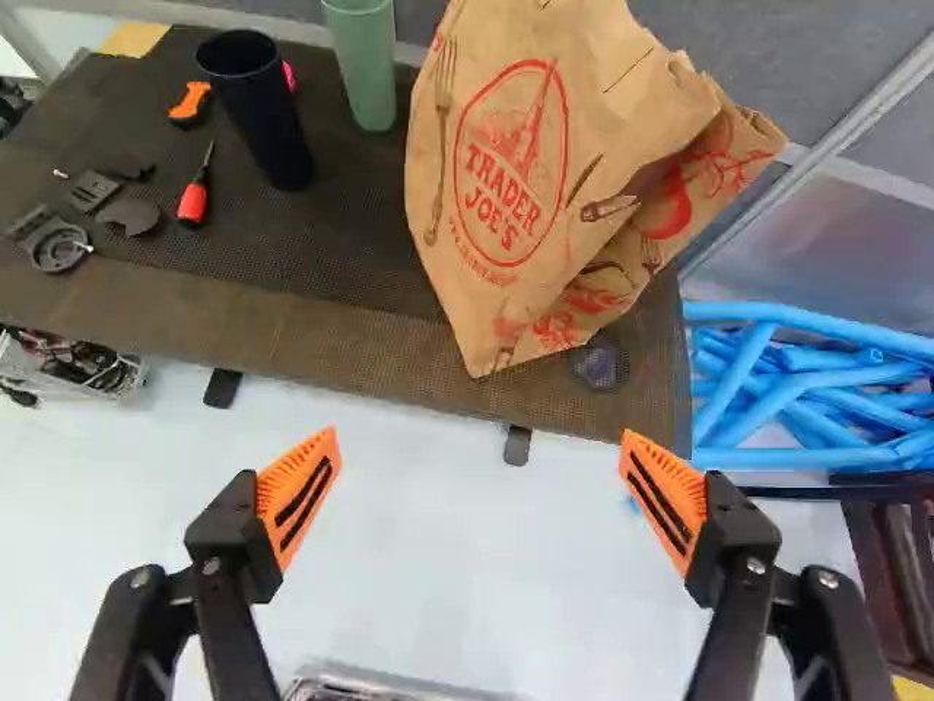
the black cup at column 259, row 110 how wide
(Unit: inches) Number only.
3.2
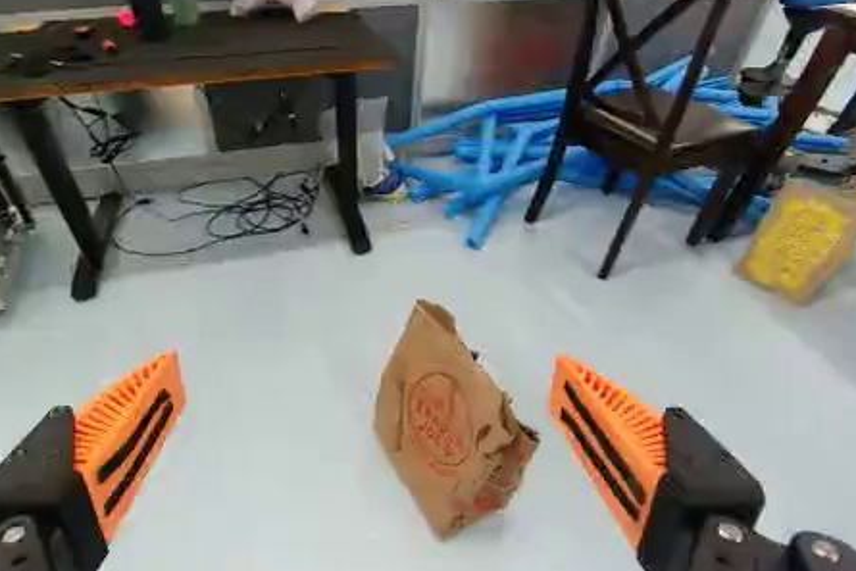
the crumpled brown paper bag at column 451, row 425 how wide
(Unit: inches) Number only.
14.3
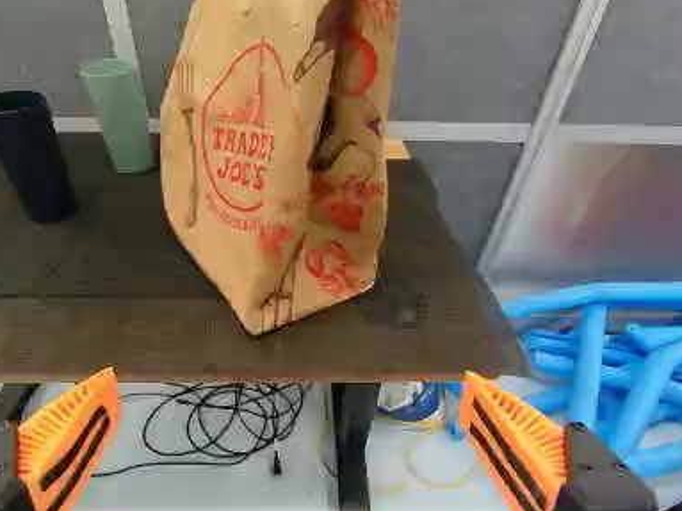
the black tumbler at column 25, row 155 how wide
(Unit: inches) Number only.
3.1
